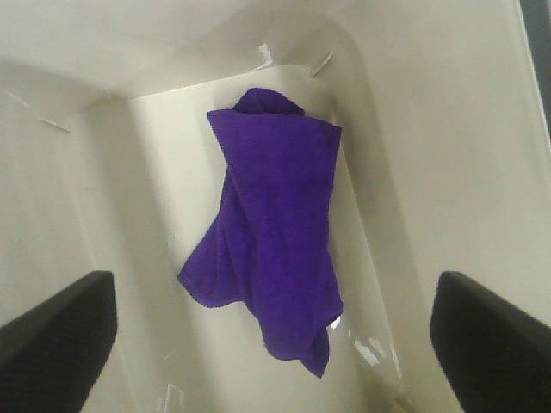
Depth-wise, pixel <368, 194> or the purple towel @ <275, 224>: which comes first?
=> The purple towel @ <275, 224> is nearer the lens.
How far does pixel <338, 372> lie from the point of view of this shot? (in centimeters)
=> Somewhere near 35.4 centimeters.
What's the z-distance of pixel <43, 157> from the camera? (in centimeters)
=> I'd estimate 28.4 centimeters.
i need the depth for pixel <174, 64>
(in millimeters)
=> 280 millimeters.
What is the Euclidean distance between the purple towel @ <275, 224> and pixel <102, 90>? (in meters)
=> Roughly 0.146 meters.
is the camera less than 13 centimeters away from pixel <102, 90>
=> No.
